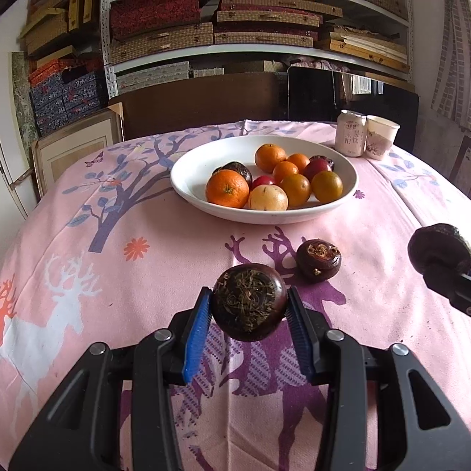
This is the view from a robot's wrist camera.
<question>On the image's horizontal axis, does the paper cup fall left or right of the dark brown fruit seen at x=250, y=293?</question>
<answer>right</answer>
<question>Is the width of the dark brown fruit seen at x=250, y=293 smaller than 5.3 cm? Yes or no?</question>
<answer>yes</answer>
<question>The paper cup: which way does the white oval bowl seen at x=191, y=172 have to move to get there, right or left?</question>
<answer>right</answer>
<question>Toward the dark brown fruit seen at x=250, y=293: does the white oval bowl seen at x=191, y=172 go closer to the camera or farther from the camera?</question>
<answer>closer</answer>
